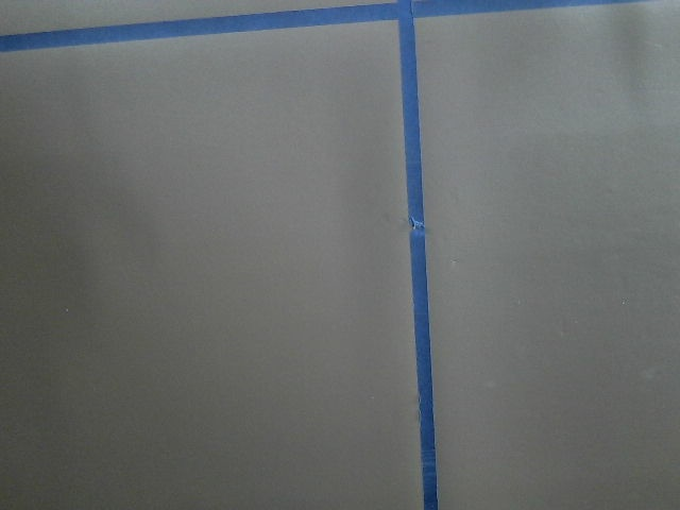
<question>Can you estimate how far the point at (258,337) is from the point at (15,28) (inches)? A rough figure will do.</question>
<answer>10</answer>
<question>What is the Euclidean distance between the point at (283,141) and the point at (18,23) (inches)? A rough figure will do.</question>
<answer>7</answer>
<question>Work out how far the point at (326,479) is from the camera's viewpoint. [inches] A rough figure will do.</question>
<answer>13</answer>
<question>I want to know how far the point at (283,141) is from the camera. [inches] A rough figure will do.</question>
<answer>12</answer>
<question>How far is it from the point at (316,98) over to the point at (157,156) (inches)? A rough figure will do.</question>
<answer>4</answer>
